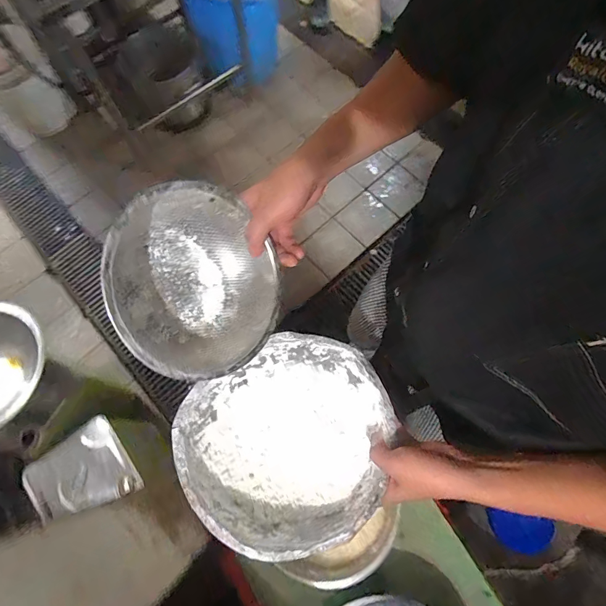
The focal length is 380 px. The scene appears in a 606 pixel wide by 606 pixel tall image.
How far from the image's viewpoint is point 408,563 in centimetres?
77.8

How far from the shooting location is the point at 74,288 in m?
1.54

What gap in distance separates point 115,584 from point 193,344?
0.31 metres

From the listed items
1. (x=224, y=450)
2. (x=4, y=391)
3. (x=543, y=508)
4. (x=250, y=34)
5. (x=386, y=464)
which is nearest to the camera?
(x=543, y=508)

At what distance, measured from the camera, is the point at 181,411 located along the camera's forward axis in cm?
47.3

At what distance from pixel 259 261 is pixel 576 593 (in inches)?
59.02

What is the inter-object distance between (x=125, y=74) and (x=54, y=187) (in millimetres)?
582

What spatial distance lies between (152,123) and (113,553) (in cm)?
159.5

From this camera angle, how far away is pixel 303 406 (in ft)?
1.79

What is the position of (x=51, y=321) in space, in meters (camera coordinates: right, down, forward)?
(-0.941, 0.068, 1.431)

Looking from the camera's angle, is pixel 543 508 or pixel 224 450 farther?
pixel 224 450

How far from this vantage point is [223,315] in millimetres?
457

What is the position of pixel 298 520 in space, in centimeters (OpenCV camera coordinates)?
(-0.6, 27.6, 48.5)

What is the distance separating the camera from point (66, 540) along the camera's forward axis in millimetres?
448

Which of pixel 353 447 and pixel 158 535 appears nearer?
pixel 353 447

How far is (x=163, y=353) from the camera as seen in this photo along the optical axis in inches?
15.77

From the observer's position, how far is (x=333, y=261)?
1.75 m

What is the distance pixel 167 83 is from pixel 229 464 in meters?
1.72

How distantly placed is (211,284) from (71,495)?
801 millimetres

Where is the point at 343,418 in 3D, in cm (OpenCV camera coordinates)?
(5.6, 16.0, 53.3)

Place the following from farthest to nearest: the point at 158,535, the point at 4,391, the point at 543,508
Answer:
the point at 4,391, the point at 158,535, the point at 543,508

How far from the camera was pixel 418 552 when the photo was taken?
2.594 feet
